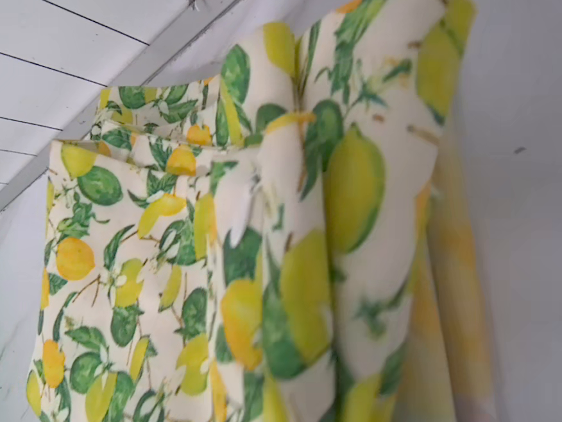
Pick the nearer of point <536, 213> and point <138, 40>.
Answer: Point <536, 213>
Where along the depth axis is point <33, 196>, counting from the camera in mm? Roughly is fine.
Answer: 368 mm
Say the depth of point <536, 112>. Measure in mm. Roughly is fine.
Answer: 150 mm
distance camera point <552, 365>
Measure in mm. Roughly is fine.
Answer: 139 mm
what depth is point <546, 192> at
Measure in mm. Roughly is fine.
Answer: 145 mm
Find the real distance, not the image one, between point <536, 213> and point <546, 192>. Measure in mm. Roughly is fine.
Answer: 7 mm
From this vantage point, how far off is point <8, 342> in mm? Roughly is fine.
Answer: 396 mm
